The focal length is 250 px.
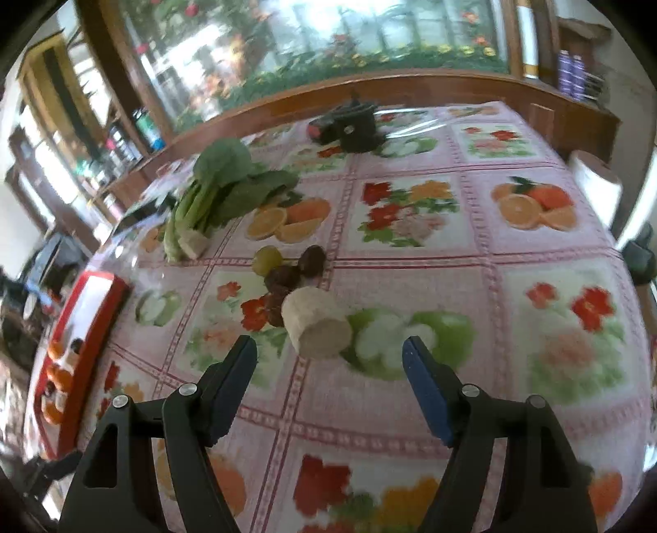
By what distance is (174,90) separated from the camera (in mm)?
903

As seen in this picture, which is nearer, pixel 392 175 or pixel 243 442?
pixel 243 442

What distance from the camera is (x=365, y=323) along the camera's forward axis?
6.24 inches

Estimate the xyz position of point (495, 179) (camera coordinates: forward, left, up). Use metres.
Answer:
(0.193, -0.163, 0.091)

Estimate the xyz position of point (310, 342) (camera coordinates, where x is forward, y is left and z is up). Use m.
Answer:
(0.135, 0.009, -0.038)

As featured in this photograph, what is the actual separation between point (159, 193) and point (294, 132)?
0.32m

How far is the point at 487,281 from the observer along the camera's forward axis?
14.5 centimetres

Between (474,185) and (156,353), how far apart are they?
1.101 ft

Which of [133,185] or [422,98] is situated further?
[133,185]

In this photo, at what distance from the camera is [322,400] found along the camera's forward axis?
13.4cm

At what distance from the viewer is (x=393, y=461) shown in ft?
0.34

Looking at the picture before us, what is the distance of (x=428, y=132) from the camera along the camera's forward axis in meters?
0.28

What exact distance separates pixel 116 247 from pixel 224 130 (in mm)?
947

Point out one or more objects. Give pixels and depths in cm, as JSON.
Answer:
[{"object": "black box", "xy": [357, 127], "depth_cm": 27.0}, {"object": "green round fruit", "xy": [267, 258], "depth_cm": 19.4}]

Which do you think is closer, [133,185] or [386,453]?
[386,453]

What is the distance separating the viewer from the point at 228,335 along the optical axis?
7.04 inches

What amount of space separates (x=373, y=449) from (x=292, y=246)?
171mm

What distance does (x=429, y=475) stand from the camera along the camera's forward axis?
91mm
